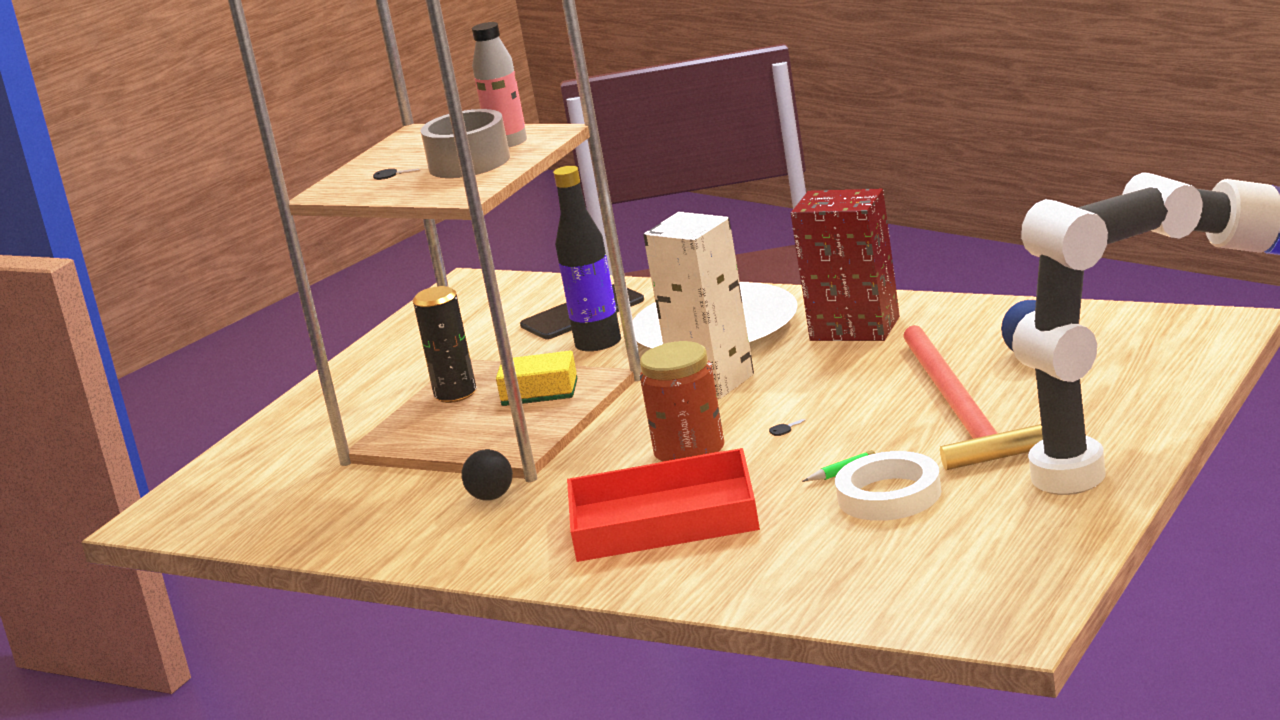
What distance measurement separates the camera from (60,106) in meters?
5.388

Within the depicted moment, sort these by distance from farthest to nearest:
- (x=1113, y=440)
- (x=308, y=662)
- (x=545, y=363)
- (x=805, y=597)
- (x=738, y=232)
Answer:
(x=738, y=232) > (x=308, y=662) > (x=545, y=363) > (x=1113, y=440) > (x=805, y=597)

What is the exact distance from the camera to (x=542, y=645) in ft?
13.522

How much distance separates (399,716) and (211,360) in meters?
1.868

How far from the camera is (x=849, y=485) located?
2.426 meters

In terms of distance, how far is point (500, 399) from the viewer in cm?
278.1

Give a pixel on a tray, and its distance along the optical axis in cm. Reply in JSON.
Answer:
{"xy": [661, 505], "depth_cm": 250.2}

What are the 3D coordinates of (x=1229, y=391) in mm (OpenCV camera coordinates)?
(638, 34, 2532)

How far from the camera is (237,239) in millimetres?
5810

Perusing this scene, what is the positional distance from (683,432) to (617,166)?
1822mm

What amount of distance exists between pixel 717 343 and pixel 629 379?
0.146m

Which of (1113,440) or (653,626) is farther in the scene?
(1113,440)

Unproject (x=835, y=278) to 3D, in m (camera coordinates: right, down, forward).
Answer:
(0.234, -0.097, 2.793)

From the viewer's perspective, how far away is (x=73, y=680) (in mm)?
4290

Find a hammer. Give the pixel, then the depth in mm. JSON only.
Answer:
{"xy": [967, 412], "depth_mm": 2537}

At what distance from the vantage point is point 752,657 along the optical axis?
3.967m

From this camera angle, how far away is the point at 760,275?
169.38 inches

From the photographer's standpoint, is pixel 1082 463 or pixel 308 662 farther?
pixel 308 662

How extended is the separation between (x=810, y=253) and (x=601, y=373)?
0.290 meters
